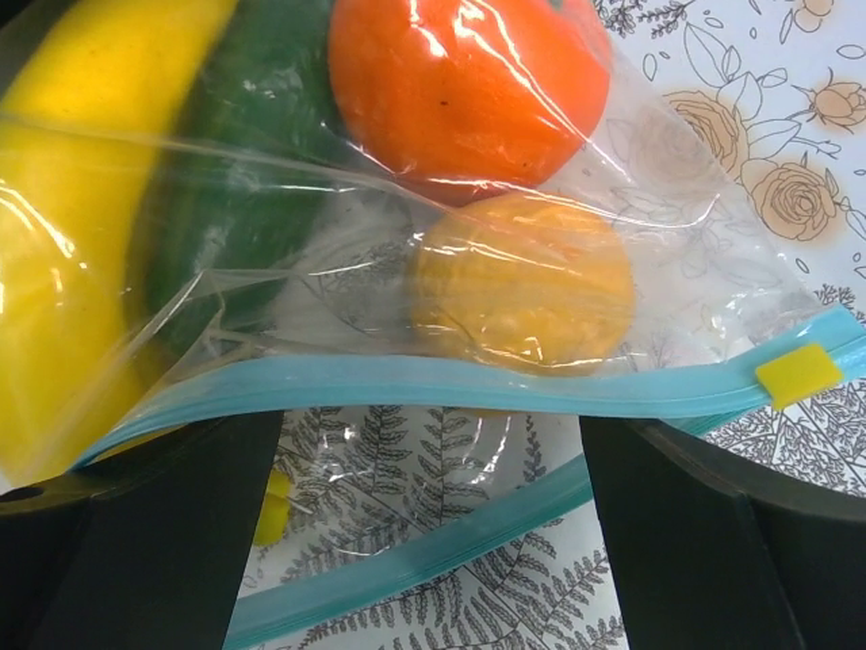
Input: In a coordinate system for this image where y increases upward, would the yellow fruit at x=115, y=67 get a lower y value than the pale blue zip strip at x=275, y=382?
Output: no
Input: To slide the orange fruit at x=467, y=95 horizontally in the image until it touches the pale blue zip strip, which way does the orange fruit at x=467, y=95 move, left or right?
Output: left
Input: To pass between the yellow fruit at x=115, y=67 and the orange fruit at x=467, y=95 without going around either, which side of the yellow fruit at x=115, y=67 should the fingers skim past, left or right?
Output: right
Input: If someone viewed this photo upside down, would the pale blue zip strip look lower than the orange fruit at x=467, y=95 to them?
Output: no
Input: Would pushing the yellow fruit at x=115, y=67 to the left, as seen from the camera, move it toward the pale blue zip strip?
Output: no
